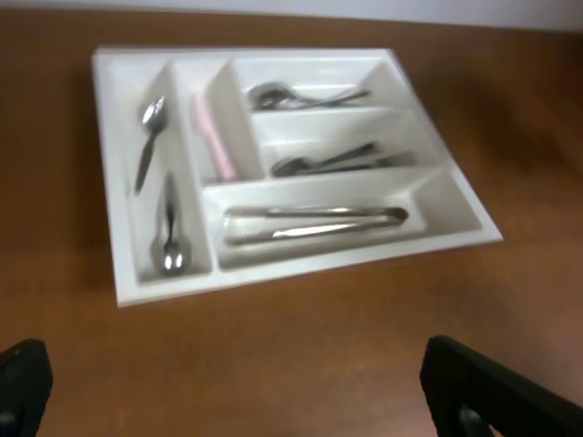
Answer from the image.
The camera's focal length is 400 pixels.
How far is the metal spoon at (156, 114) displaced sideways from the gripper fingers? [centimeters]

About 10 cm left.

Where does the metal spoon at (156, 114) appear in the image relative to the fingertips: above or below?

The metal spoon at (156, 114) appears above the fingertips in the image.

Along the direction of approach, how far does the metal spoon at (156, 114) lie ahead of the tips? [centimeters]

43 cm in the pointing direction.

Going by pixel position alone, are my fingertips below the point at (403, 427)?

No.

